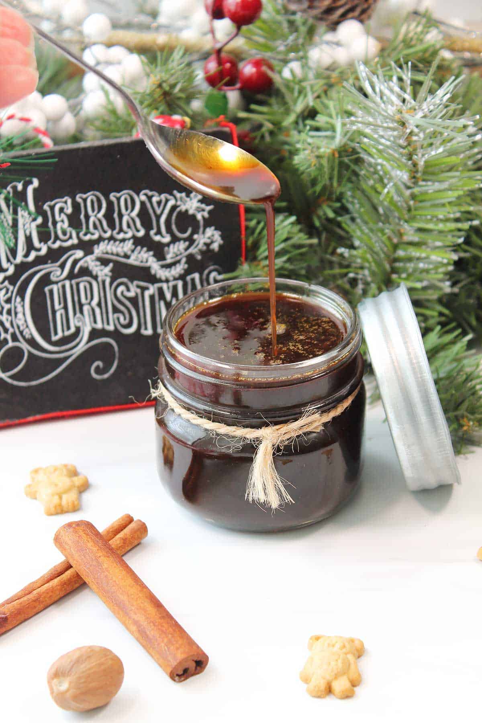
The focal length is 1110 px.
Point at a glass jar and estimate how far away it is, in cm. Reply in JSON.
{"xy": [257, 407], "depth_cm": 39.5}
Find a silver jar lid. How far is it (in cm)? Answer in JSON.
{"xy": [407, 390], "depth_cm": 41.4}
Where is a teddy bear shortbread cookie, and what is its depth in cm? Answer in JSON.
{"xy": [332, 666], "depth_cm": 35.7}
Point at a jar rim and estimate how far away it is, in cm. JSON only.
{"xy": [265, 369], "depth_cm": 39.0}
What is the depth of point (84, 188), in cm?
46.8
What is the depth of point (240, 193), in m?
0.405
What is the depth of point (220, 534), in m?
0.423
